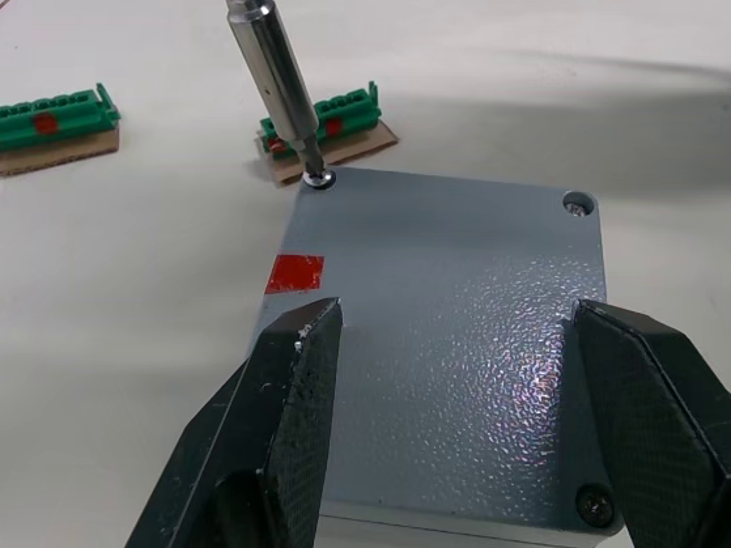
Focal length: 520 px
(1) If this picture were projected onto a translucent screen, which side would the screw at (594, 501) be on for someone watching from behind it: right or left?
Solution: left
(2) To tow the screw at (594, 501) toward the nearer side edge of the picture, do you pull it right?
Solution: yes
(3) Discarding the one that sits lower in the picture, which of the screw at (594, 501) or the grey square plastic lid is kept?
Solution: the grey square plastic lid
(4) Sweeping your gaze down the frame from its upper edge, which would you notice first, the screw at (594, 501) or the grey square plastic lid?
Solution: the grey square plastic lid
